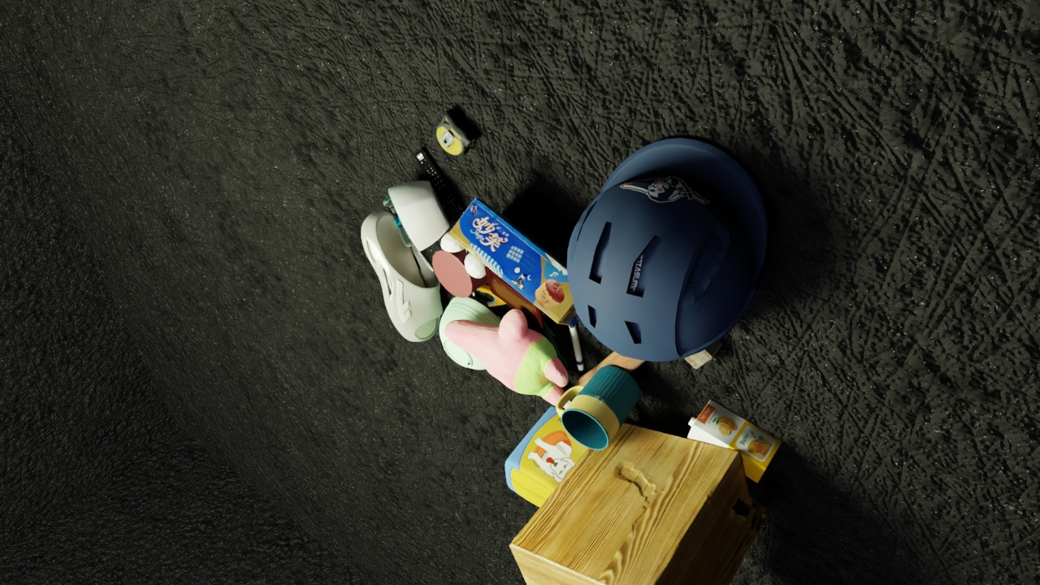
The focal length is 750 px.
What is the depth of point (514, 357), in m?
1.195
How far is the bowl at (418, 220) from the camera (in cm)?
121.6
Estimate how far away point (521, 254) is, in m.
1.048
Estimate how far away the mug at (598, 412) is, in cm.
115.0
